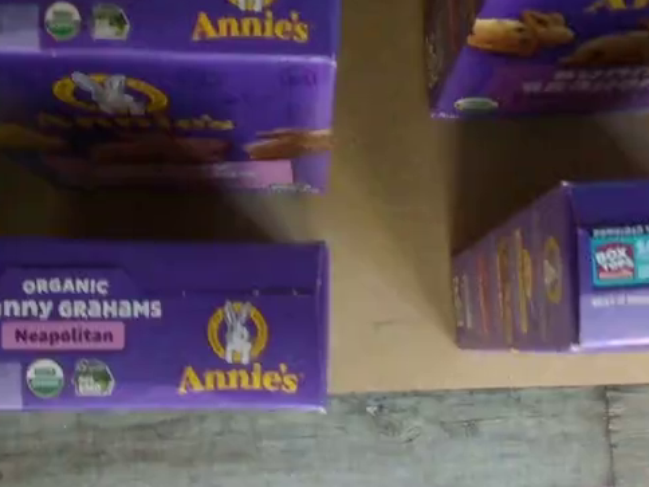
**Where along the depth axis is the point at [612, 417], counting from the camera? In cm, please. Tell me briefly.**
Maybe 47.2 cm.

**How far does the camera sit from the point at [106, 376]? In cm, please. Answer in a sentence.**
Its depth is about 20.9 cm.

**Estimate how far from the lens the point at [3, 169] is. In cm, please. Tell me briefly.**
Roughly 41.8 cm.

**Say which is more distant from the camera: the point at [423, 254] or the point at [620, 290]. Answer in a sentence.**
The more distant is the point at [423, 254].

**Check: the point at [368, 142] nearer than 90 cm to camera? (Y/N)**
Y

